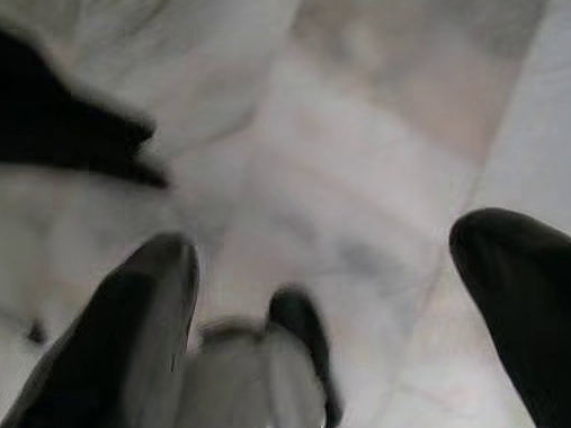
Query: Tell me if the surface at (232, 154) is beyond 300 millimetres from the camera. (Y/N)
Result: Y.
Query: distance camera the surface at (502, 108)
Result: Approx. 622 millimetres.
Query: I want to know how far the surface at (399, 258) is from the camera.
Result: Approx. 620 millimetres.
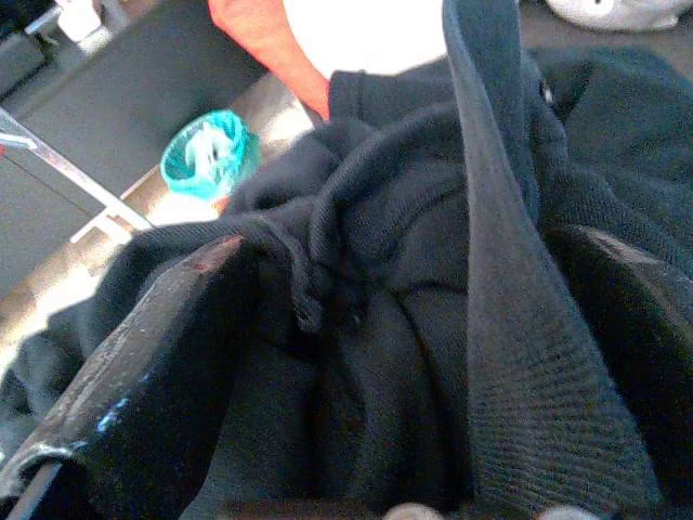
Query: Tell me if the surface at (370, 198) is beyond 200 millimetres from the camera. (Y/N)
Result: N.
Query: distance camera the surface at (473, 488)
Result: Approx. 82 millimetres.
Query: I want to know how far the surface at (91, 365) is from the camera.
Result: Approx. 61 millimetres.
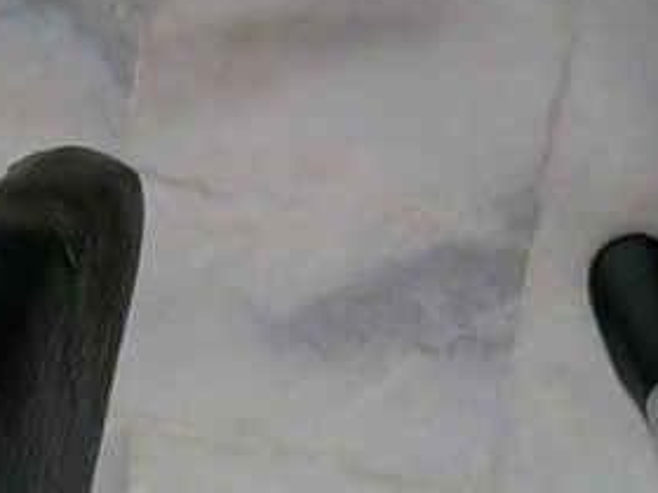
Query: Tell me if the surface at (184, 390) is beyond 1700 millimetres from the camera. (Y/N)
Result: N.
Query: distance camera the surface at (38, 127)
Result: Approx. 759 millimetres.
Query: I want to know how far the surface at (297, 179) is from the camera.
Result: Approx. 709 millimetres.
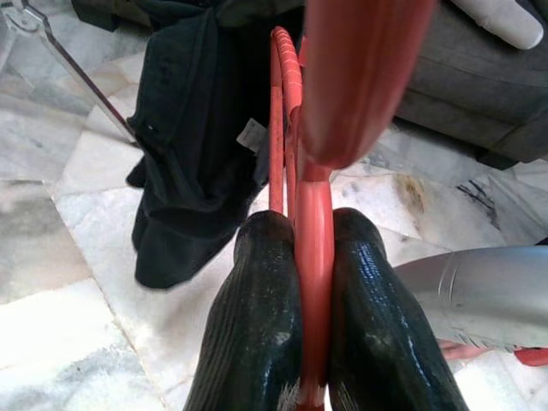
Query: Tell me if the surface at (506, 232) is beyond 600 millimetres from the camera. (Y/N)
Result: Y.
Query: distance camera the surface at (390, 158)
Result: Approx. 1259 millimetres.
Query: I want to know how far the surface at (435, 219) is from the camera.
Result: Approx. 1169 millimetres.
